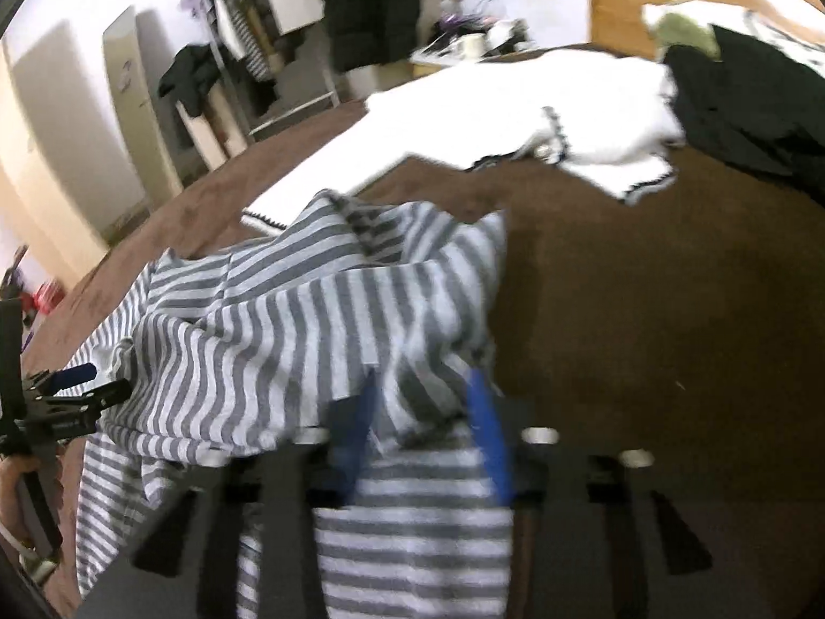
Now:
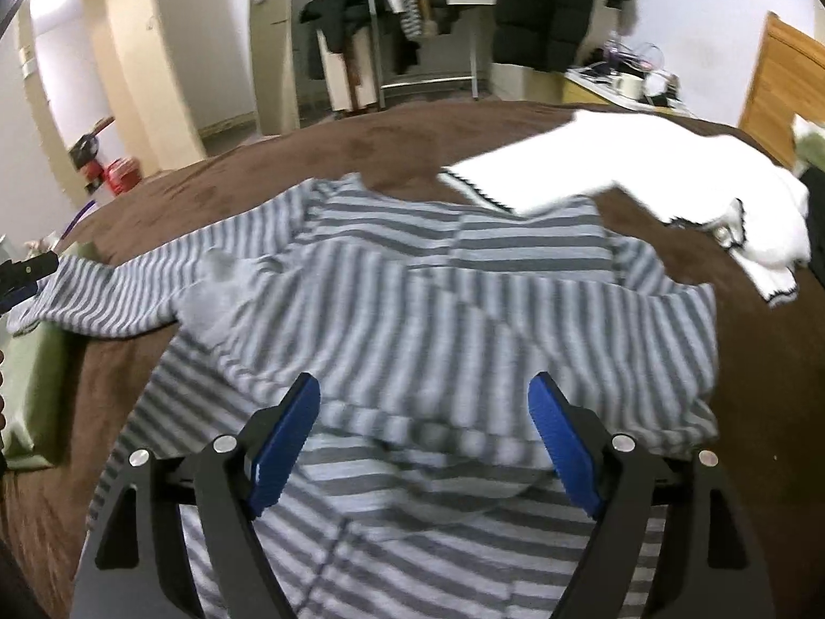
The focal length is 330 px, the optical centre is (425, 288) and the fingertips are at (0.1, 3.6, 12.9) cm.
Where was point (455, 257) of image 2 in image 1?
[226, 297]
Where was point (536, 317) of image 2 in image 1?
[282, 329]
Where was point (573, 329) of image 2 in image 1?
[314, 328]
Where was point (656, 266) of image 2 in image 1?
[435, 221]
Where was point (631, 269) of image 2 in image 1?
[406, 236]
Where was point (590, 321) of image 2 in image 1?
[329, 315]
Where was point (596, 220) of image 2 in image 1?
[329, 210]
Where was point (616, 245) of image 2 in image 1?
[391, 219]
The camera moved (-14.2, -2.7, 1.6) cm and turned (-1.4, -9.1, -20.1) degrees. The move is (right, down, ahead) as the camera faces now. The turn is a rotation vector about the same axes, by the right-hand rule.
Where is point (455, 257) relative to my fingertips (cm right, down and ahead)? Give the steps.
Same point in image 1: (226, 297)
Lens distortion: too large to triangulate
Depth by eye ≈ 24.8 cm
Right of the camera = (x - centre x) × depth / focal length = (455 - 425) × 24.8 / 330 = 2.3 cm
Down from the camera = (y - centre y) × depth / focal length = (257 - 288) × 24.8 / 330 = -2.3 cm
From the fingertips = (right, down, depth) - fingertips = (2.3, -2.3, 24.8) - (0.1, 3.6, 12.9) = (2.2, -5.9, 11.9) cm
Is that point where the fingertips would close? no
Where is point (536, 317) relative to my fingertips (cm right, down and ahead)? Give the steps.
Same point in image 1: (282, 329)
Lens distortion: too large to triangulate
Depth by eye ≈ 20.8 cm
Right of the camera ≈ 7.3 cm
Down from the camera ≈ 1.9 cm
From the fingertips = (right, down, depth) - fingertips = (7.3, 1.9, 20.8) - (0.1, 3.6, 12.9) = (7.2, -1.7, 7.9) cm
Is that point where the fingertips would close? no
